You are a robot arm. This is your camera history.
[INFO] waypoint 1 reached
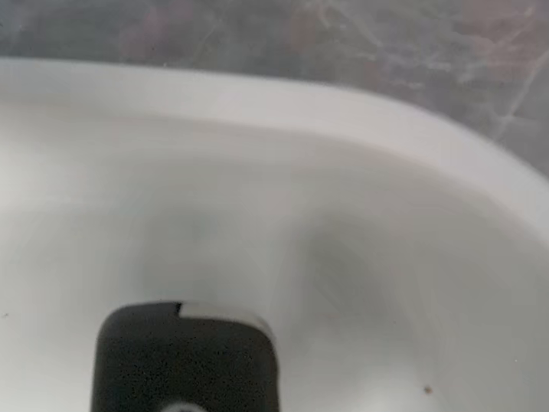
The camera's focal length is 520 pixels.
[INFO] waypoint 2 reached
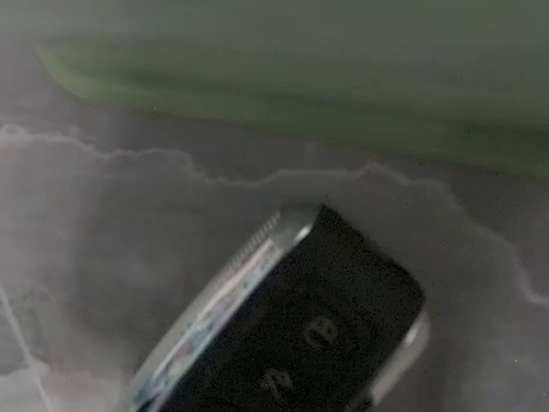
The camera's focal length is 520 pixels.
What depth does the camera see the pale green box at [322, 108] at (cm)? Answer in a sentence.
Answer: The pale green box at [322, 108] has a depth from the camera of 10.5 cm.
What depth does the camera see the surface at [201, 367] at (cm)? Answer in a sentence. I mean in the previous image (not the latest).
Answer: The z-distance from the camera to the surface at [201, 367] is 8.2 cm.
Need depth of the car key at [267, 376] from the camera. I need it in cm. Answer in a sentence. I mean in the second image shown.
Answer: The camera depth at the car key at [267, 376] is 9.2 cm.
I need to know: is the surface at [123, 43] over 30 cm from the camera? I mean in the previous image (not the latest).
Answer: No.
